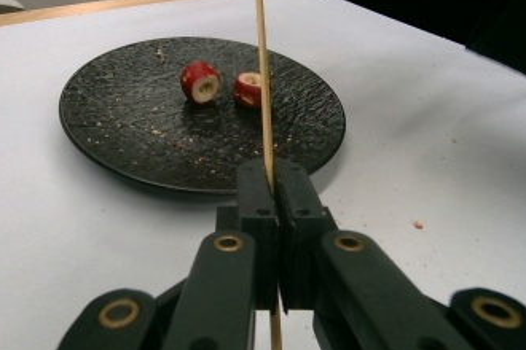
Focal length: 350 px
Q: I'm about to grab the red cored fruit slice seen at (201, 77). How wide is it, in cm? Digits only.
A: 3.0
